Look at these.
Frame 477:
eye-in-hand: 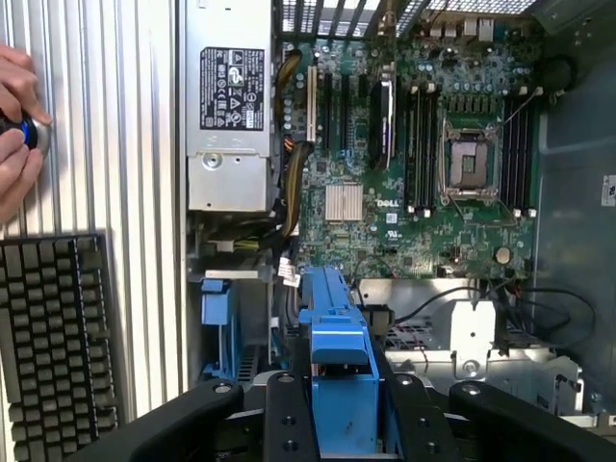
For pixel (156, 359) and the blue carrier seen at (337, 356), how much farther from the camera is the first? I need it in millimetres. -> 370 mm
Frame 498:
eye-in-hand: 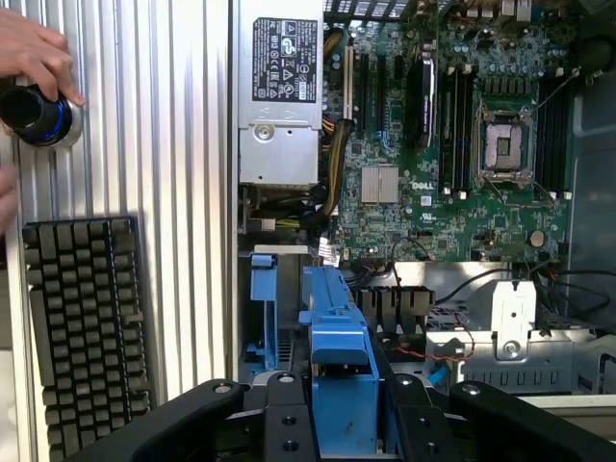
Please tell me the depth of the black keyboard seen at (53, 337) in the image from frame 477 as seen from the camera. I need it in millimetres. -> 438 mm
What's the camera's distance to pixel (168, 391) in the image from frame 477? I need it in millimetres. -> 491 mm
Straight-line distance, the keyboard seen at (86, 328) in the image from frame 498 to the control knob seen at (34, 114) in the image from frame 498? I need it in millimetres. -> 245 mm
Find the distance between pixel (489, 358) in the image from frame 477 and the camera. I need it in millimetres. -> 404 mm
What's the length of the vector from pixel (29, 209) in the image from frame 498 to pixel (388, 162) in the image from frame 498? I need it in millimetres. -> 439 mm
